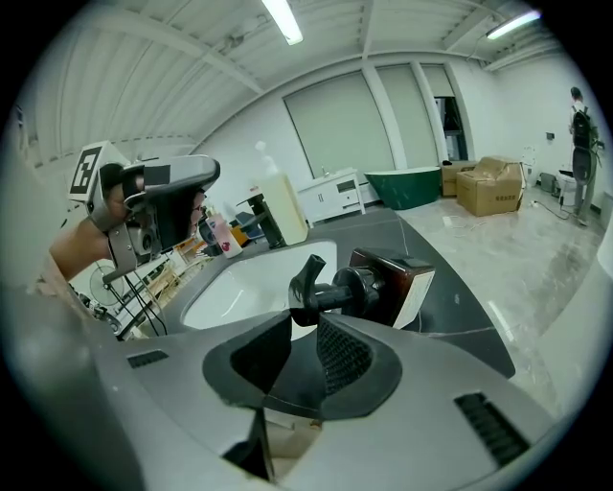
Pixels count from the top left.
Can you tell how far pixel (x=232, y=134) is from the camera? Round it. That's 2.46 m.
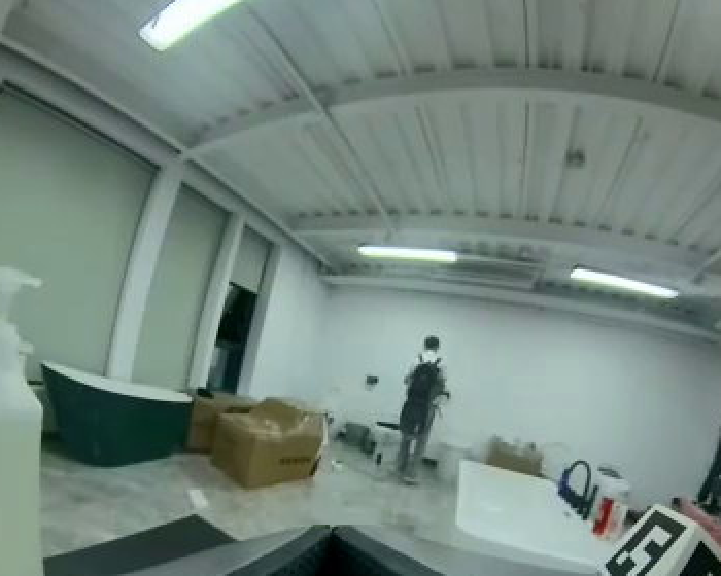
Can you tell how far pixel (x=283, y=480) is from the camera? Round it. That's 2.16 m.
